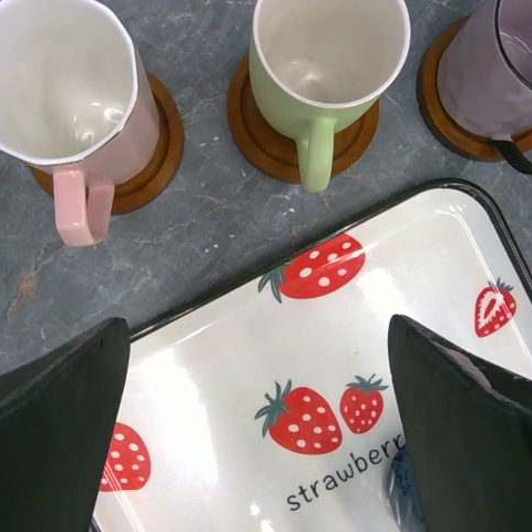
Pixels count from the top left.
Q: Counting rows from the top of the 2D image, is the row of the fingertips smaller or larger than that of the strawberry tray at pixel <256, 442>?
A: Smaller
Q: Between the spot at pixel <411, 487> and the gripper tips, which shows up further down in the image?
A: The spot at pixel <411, 487>
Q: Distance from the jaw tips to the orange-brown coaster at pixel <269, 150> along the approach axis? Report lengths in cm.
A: Approximately 19.8 cm
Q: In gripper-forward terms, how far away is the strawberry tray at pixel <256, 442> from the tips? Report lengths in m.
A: Approximately 0.041 m
